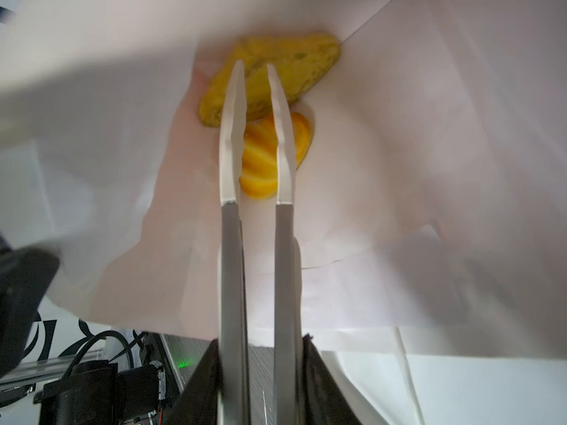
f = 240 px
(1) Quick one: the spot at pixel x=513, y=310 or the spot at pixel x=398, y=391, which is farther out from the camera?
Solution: the spot at pixel x=398, y=391
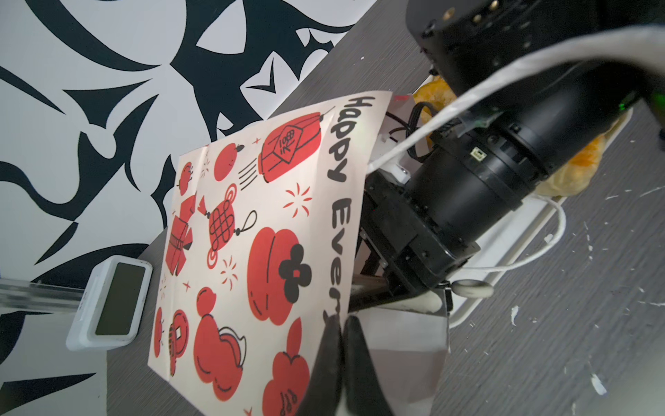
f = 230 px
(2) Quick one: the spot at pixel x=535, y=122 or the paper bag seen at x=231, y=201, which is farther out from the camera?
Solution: the paper bag seen at x=231, y=201
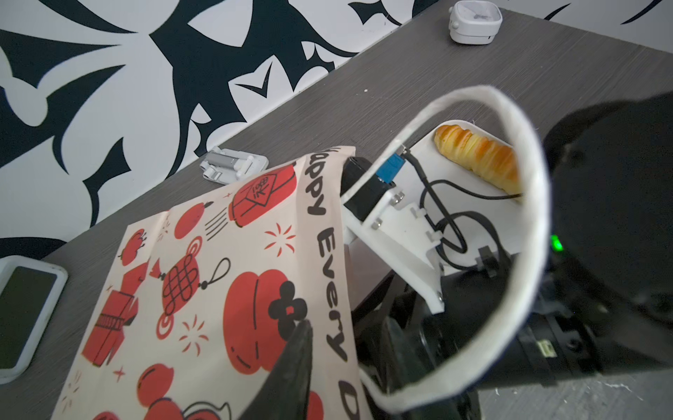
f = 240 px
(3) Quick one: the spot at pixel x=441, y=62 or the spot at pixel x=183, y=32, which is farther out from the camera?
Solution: the spot at pixel x=441, y=62
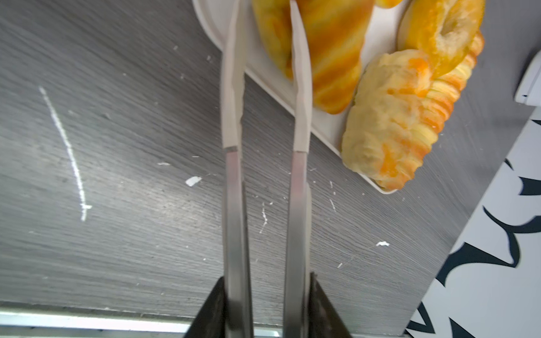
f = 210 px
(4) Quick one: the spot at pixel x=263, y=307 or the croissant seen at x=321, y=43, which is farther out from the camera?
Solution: the spot at pixel x=263, y=307
